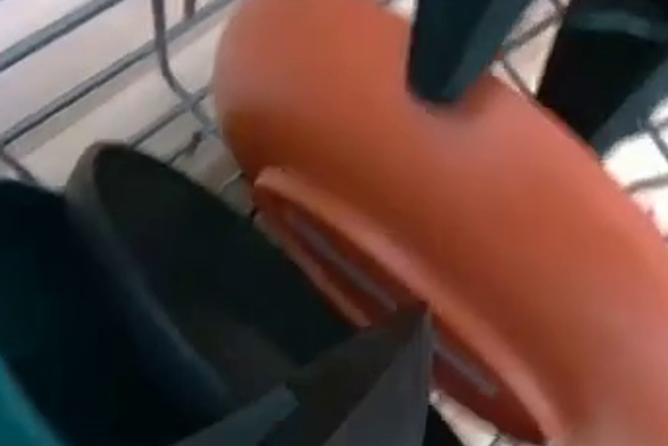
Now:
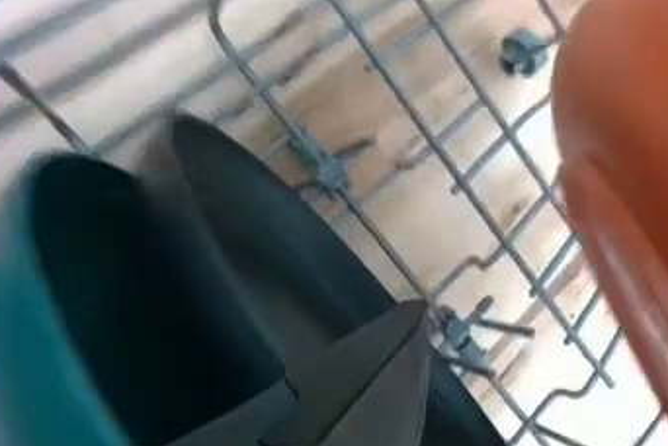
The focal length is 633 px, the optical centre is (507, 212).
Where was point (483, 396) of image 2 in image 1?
[456, 416]
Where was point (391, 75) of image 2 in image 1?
hidden
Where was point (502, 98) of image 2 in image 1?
hidden
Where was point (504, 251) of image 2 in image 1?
hidden
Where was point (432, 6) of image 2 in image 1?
hidden
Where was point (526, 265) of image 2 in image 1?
hidden
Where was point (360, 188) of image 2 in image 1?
hidden
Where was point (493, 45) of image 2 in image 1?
hidden
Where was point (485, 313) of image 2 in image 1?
hidden
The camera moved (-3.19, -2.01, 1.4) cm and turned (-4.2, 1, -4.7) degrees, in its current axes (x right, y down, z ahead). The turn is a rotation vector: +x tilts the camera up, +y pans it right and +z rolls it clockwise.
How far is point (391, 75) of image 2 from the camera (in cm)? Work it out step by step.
Same point in image 1: hidden, so can't triangulate
Estimated depth ~ 31.0 cm
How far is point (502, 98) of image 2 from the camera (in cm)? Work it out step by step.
Same point in image 1: hidden, so can't triangulate
Estimated depth ~ 34.9 cm
